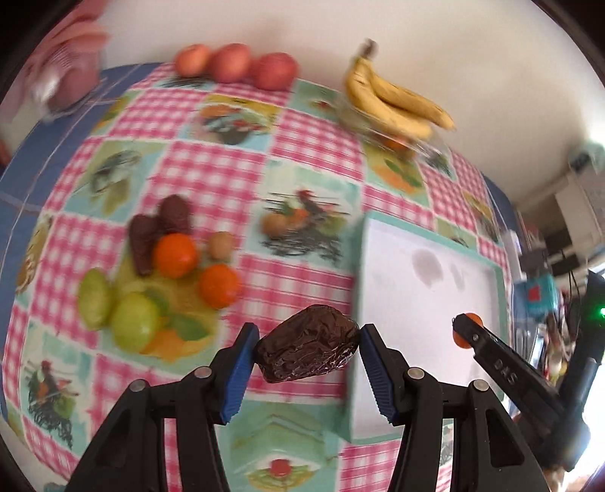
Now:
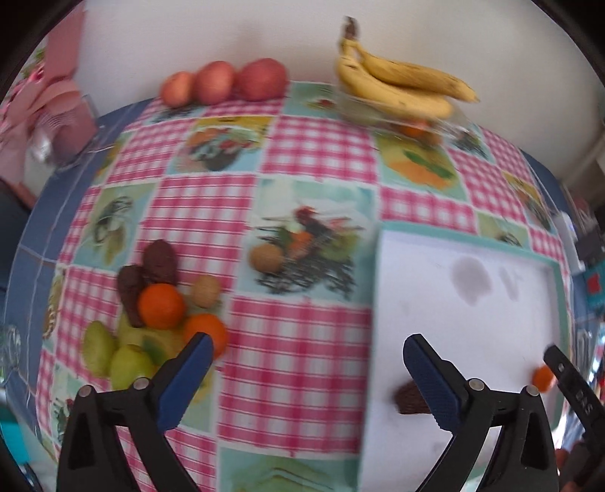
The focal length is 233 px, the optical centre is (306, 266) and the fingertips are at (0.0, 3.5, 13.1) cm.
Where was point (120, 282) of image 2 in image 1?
[131, 229]
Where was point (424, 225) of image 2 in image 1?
[398, 219]
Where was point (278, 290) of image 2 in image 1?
[280, 253]
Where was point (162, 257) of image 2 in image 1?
[181, 210]
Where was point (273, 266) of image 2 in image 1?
[279, 233]
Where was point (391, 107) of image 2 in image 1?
[383, 122]
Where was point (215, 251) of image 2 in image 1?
[226, 214]
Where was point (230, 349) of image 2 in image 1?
[236, 300]
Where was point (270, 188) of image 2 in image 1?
[277, 169]
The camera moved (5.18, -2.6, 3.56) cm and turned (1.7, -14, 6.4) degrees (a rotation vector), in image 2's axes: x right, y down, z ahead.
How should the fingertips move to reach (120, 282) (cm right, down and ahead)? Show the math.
In image 1: (131, 229)
Lens distortion: too large to triangulate
Depth by eye ≈ 15.0 cm
Right of the camera ≈ -15.8 cm
Down from the camera ≈ 1.3 cm
Offset = (right, down, depth) - fingertips = (-15.8, 1.3, 15.0) - (0.0, 3.5, 13.1) = (-15.8, -2.2, 1.9) cm
Between the fingers? no
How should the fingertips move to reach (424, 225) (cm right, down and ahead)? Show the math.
In image 1: (398, 219)
Lens distortion: too large to triangulate
Depth by eye ≈ 17.6 cm
Right of the camera ≈ 9.9 cm
Down from the camera ≈ -3.4 cm
Offset = (right, down, depth) - fingertips = (9.9, -3.4, 17.6) - (0.0, 3.5, 13.1) = (9.9, -6.9, 4.5) cm
Between the fingers? no
